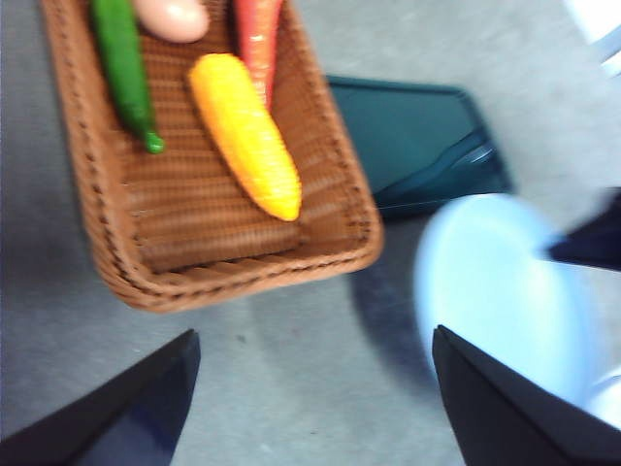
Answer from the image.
Operator: I need the green pepper at the yellow corn. Do I move it left or right in the picture?
Robot: right
Operator: gripper right or left of the brown wicker basket at (181, 242)?
Robot: right
Operator: To move toward the yellow corn, should the gripper go up or down in the image?
Robot: up
